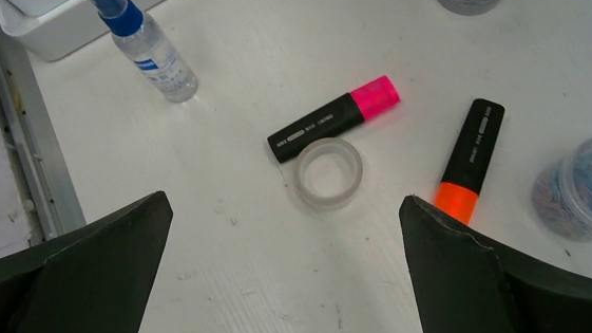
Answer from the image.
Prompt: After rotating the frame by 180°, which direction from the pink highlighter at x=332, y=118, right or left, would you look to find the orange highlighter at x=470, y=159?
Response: left

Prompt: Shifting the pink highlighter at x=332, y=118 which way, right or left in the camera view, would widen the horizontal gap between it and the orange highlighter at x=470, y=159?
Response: left

